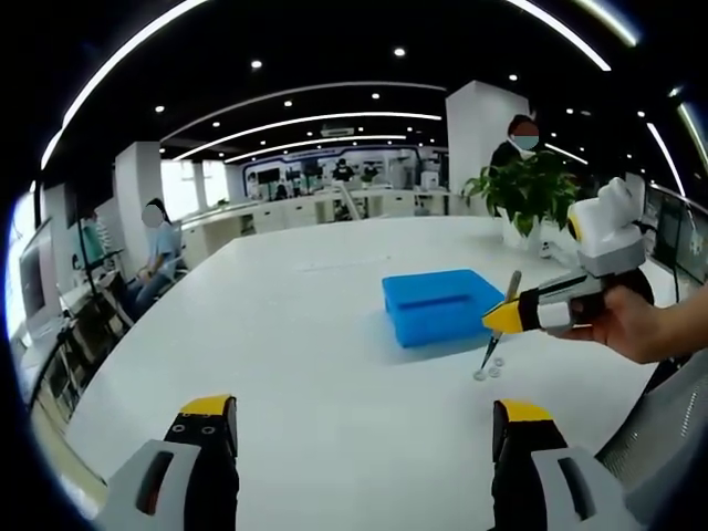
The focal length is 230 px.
- What is the distance between the camera and the container located at 438,304? Give it in millimetres.
- 385 mm
- What's the distance from my viewpoint to the spot at pixel 332,268? Give it in millimetres.
- 577 mm
- Would you say the spot at pixel 216,154 lies more than 10000 mm from where the camera is? (Y/N)
- N
- What's the distance from my viewpoint to the spot at pixel 482,354? Give it in millimetres.
- 276 mm
- Which of these two is further from the camera: the spot at pixel 273,163, the potted plant located at 530,188?
- The spot at pixel 273,163
- Which is the more faraway one, the washers located at 495,373 or the spot at pixel 386,433?
- The washers located at 495,373
